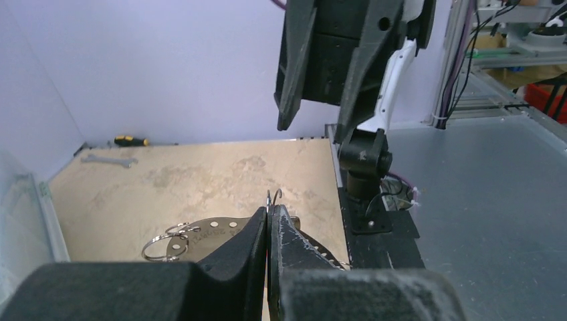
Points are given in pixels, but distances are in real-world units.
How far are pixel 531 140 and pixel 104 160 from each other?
1087mm

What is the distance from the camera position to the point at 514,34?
1.132 metres

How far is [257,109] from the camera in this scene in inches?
31.06

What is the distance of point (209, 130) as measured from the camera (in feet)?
2.745

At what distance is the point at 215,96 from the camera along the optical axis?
0.774 metres

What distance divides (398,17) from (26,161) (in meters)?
0.875

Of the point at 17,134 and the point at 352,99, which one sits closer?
the point at 352,99

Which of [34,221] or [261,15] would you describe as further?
[261,15]

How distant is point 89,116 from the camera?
83.1cm

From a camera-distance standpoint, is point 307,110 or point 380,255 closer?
point 380,255

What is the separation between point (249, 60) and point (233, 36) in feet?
0.219

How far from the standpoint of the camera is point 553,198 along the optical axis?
20.85 inches

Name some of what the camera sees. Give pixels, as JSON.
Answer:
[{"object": "small wire split ring", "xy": [277, 192]}]

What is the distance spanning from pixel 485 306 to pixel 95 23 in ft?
3.089

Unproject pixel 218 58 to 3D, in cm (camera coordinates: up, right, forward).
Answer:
(26.0, -17.4, 71.2)

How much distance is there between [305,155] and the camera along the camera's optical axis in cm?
72.2

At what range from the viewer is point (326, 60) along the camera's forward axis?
21.3 centimetres

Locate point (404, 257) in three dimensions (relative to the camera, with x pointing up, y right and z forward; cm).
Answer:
(-15.0, 18.5, 45.5)
